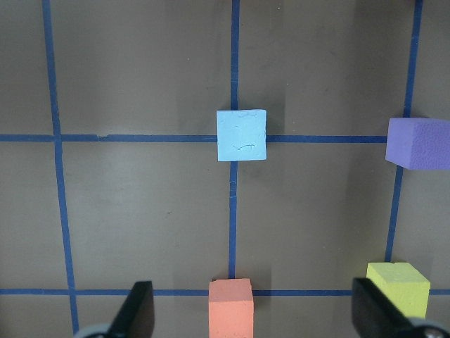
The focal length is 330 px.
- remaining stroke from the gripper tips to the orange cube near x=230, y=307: 10in
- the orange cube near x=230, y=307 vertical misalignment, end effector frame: down 6in
